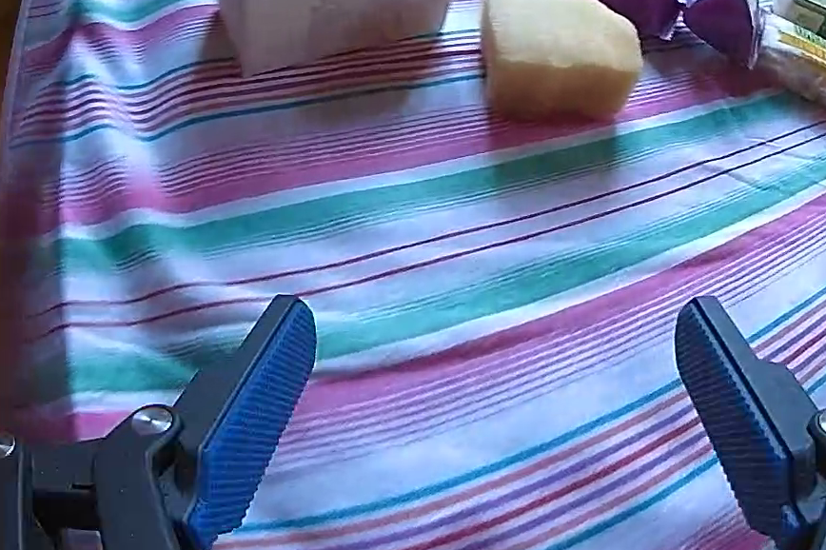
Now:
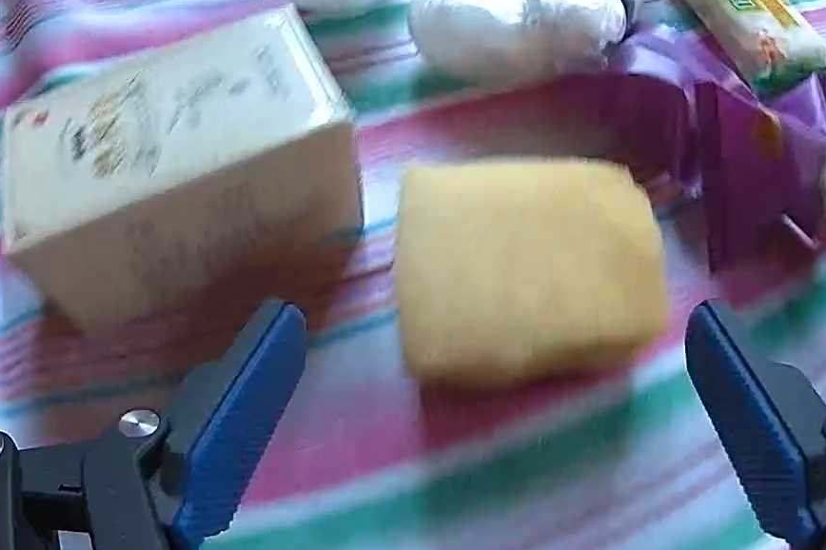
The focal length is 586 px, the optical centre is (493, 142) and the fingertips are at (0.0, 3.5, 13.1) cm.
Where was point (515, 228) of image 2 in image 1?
[559, 13]
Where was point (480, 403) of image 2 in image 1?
[525, 123]
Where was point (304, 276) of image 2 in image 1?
[403, 52]
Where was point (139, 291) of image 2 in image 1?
[301, 37]
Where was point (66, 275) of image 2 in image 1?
[267, 7]
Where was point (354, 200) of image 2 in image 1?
[442, 13]
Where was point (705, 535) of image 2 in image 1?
[672, 221]
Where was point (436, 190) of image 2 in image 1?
out of view
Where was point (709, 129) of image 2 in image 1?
[675, 4]
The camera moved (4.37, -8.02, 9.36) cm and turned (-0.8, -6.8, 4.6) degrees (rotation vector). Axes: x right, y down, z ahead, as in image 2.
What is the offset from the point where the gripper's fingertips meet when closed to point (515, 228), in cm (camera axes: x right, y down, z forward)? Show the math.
Match in image 1: (559, 13)
Lens distortion: small
With the camera's turn undone = (559, 13) rotated by (0.8, 6.8, -4.6) degrees = (620, -6)
Shift in y = -6 - 228 = -234 px
Pixels from centre = -6 - 142 = -148 px
Depth = (focal length * move down - pixels from centre * move ahead) / shift = (586 * (-8.02) - (-148) * 9.36) / (-234) = (-4699.72 - (-1385.28)) / (-234) = -3314.44 / (-234) = 14.2 cm
Right of the camera = (x - centre x) * depth / focal length = (515 - 493) * 14.2 / 586 = 0.5 cm
Down from the camera = (y - centre y) * depth / focal length = (228 - 142) * 14.2 / 586 = 2.1 cm
From the fingertips = (right, down, depth) - fingertips = (0.5, 2.1, 14.2) - (0.0, 3.5, 13.1) = (0.5, -1.4, 1.1) cm
Between the fingers? maybe
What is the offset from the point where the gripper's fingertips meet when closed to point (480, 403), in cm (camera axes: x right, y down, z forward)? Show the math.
Match in image 1: (525, 123)
Lens distortion: large, but it has little effect on this depth
With the camera's turn undone = (525, 123) rotated by (0.8, 6.8, -4.6) degrees = (594, 109)
Shift in y = 109 - 403 = -294 px
Pixels from centre = 109 - 142 = -33 px
Depth = (focal length * move down - pixels from centre * move ahead) / shift = (586 * (-8.02) - (-33) * 9.36) / (-294) = (-4699.72 - (-308.88)) / (-294) = -4390.84 / (-294) = 14.9 cm
Right of the camera: about -0.4 cm
Down from the camera: about 7.1 cm
From the fingertips = (right, down, depth) - fingertips = (-0.4, 7.1, 14.9) - (0.0, 3.5, 13.1) = (-0.4, 3.6, 1.8) cm
Between the fingers? no
